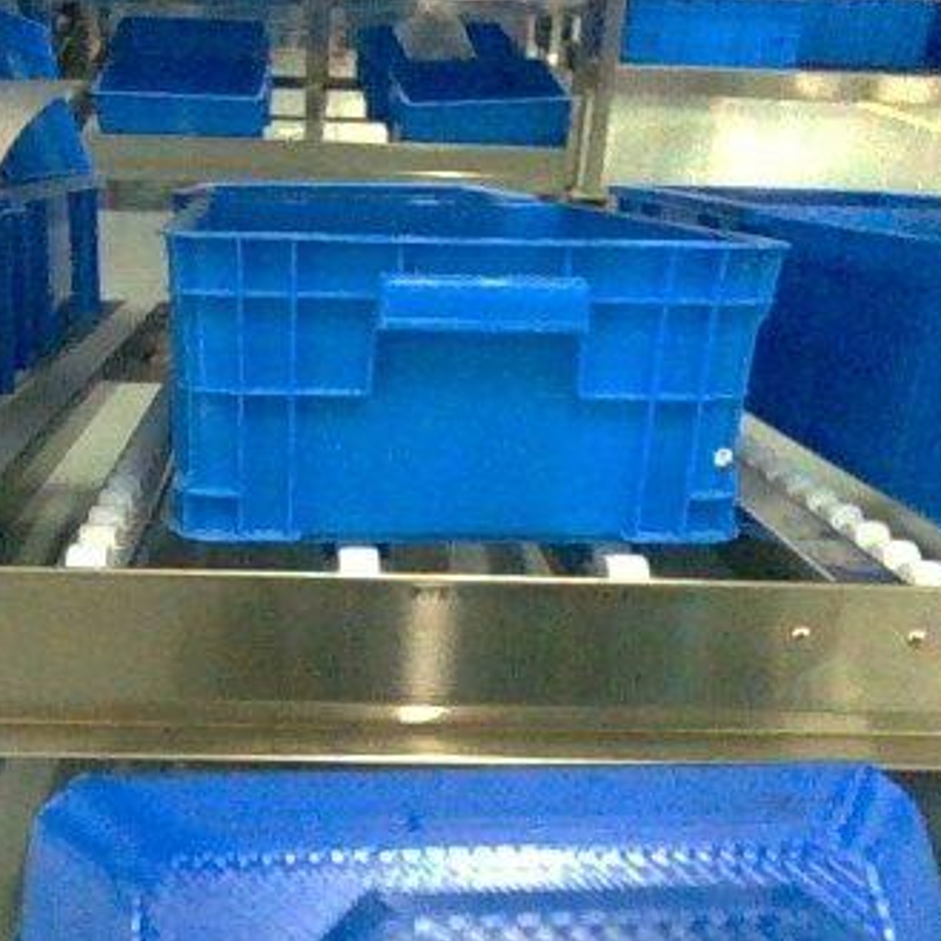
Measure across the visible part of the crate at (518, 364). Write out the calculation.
True size: about 29.4 cm
Edges: (175, 364), (745, 364)
Size in the image = 745 - 175 = 570 px
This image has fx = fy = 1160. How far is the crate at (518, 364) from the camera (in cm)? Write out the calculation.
Depth = focal length * true size / size in the image = 1160 * 29.4 / 570 = 59.8 cm
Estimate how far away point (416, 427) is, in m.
0.600
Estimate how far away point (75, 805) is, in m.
0.080
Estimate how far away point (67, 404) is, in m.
0.895
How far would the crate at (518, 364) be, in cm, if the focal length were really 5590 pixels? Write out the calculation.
Depth = focal length * true size / size in the image = 5590 * 29.4 / 570 = 288.3 cm
